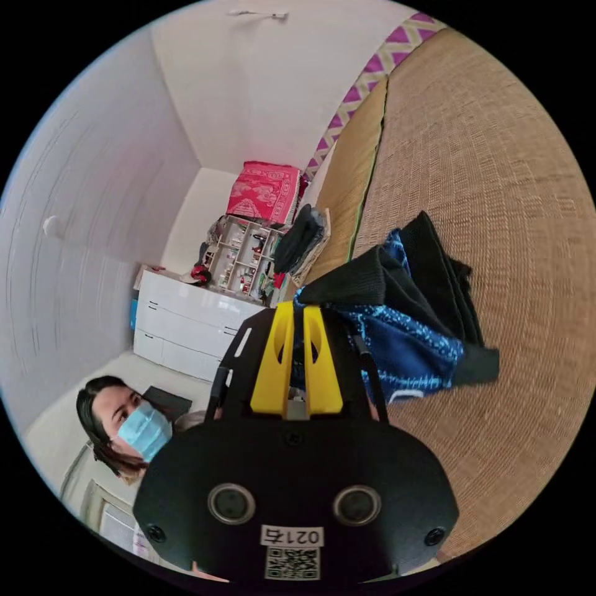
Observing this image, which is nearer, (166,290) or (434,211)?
(434,211)

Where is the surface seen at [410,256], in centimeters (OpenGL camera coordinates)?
(20.6, 9.2, -28.8)

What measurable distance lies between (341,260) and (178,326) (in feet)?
9.058

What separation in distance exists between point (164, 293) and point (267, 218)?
6.487ft

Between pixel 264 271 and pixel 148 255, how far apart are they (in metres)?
2.202

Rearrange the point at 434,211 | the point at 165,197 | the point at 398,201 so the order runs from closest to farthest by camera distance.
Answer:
1. the point at 434,211
2. the point at 398,201
3. the point at 165,197

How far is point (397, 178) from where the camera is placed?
39.3 centimetres

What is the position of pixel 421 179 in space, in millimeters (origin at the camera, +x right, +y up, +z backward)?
(291, 303, -300)

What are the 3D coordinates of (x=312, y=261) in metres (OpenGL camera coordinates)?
(0.063, 0.244, -0.956)

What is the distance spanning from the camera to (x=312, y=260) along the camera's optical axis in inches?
37.63

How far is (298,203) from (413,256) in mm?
2791

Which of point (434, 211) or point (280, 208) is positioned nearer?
point (434, 211)

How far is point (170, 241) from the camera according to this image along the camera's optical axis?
2.798 meters

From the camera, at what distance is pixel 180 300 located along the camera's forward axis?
2310 millimetres

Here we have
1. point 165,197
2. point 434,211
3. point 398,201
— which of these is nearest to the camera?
point 434,211

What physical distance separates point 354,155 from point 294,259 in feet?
2.388

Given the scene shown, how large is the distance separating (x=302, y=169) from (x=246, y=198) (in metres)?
1.000

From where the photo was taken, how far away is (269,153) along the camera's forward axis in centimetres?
205.2

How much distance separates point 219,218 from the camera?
2651 mm

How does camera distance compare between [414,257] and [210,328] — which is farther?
[210,328]

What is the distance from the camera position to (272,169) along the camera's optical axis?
7.604ft

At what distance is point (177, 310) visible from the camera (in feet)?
7.632

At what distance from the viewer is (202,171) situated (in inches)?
104.21
